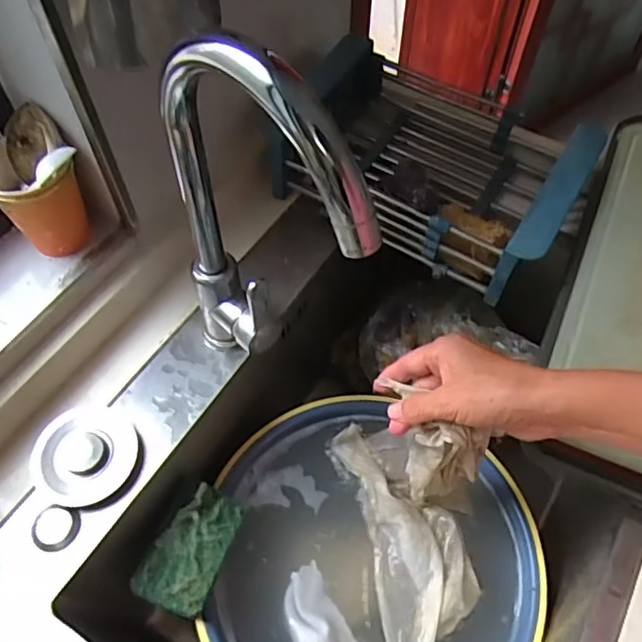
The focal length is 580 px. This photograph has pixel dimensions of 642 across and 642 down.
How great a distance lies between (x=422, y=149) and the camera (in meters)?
0.695

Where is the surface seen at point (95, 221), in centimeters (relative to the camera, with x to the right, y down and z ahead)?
(-21.6, -9.6, 55.5)

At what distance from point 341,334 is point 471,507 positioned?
307 mm

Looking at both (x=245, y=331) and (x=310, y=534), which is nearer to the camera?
(x=245, y=331)

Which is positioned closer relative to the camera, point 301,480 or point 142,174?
point 142,174

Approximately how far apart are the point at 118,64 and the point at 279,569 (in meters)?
0.468

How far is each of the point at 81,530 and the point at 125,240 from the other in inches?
10.52

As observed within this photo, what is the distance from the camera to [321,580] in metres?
0.558

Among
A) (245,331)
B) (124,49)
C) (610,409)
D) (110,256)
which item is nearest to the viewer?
(610,409)

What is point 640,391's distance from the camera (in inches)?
13.48

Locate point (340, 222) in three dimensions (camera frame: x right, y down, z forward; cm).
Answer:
(1.0, -4.9, 28.5)

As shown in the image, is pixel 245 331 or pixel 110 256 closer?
pixel 245 331

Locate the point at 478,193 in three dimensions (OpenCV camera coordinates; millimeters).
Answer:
(181, -146, 668)

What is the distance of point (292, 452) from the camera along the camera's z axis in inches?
24.77

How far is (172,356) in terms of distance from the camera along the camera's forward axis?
563 millimetres

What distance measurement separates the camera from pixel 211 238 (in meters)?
0.462

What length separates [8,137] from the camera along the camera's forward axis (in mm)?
487

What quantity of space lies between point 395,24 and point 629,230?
1.691m

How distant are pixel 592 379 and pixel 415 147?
420mm

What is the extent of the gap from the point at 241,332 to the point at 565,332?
0.952 feet

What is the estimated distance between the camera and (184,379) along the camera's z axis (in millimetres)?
550

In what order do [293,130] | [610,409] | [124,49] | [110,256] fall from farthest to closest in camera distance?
[110,256] > [124,49] > [610,409] > [293,130]

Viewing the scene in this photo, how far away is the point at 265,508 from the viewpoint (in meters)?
0.591
